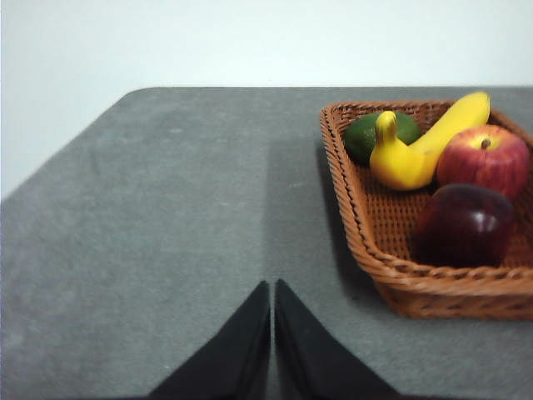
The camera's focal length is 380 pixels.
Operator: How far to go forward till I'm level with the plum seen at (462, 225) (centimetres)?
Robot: About 12 cm
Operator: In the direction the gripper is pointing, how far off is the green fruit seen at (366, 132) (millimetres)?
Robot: About 287 mm
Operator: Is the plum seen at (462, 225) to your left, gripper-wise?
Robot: No
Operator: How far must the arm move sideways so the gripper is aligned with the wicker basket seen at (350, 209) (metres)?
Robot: 0.05 m to the right
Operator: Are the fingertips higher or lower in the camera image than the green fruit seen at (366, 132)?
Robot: Lower
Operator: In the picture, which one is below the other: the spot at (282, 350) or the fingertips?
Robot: The spot at (282, 350)
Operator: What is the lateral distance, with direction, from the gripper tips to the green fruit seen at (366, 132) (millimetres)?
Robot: 96 mm to the right
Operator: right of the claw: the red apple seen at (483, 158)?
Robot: Yes
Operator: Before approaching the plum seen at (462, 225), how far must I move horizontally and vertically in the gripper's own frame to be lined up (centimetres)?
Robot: 12 cm to the right, 3 cm down
